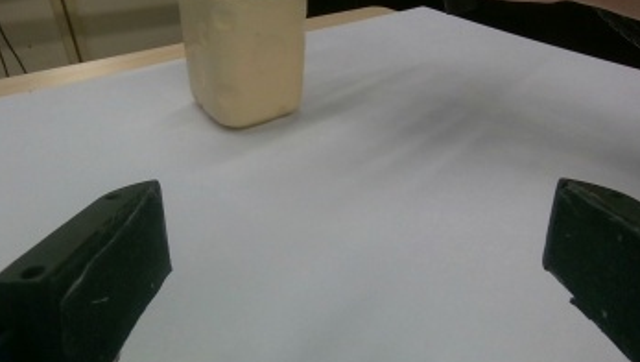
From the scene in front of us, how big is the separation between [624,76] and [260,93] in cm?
45.9

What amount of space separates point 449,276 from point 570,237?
0.503 ft

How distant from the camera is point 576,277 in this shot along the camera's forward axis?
0.267 ft

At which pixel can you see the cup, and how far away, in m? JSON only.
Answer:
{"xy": [242, 48], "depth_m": 0.286}

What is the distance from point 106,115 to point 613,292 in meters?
0.36

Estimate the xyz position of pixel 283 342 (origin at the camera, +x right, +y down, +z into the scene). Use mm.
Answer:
(-17, 76, 190)

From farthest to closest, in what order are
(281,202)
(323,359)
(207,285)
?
(281,202) → (207,285) → (323,359)

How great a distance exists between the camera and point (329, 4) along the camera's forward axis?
4.974ft

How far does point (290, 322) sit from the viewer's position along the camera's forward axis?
0.652 feet

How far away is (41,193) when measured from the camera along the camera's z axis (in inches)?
10.16

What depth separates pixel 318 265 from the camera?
8.97 inches

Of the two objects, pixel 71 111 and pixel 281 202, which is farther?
pixel 71 111

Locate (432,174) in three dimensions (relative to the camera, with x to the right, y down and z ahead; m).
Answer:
(0.085, -0.005, 0.303)

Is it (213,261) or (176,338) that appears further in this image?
(213,261)

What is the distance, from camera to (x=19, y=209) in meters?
0.24

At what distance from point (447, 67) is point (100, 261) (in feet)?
1.56

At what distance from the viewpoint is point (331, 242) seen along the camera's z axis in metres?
0.24

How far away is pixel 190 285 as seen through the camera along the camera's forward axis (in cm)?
21.1
